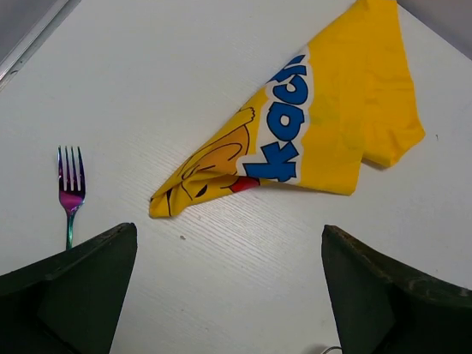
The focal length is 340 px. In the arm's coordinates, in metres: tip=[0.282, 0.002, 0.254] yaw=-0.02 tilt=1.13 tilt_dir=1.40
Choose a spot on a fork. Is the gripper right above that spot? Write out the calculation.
Fork: at (71, 191)
Spot straight below the gripper: (170, 255)
Error right in the picture ≈ -0.108 m
Error up in the picture ≈ 0.066 m
Picture right, in the arm's axes = (cos(yaw), sin(yaw)) = (cos(-0.02), sin(-0.02)) = (1.000, -0.020)
Picture up, in the arm's axes = (-sin(yaw), cos(yaw)) = (0.020, 1.000)
Move = error right × picture right + error up × picture up = -0.108 × (1.000, -0.020) + 0.066 × (0.020, 1.000) = (-0.107, 0.068) m
Goal = tip + move = (0.282, 0.002) + (-0.107, 0.068) = (0.175, 0.070) m
Distance to move = √((-0.107)² + 0.068²) = 0.127 m
Lined up (within 0.02 m)? 0.127 ≥ 0.02, so no
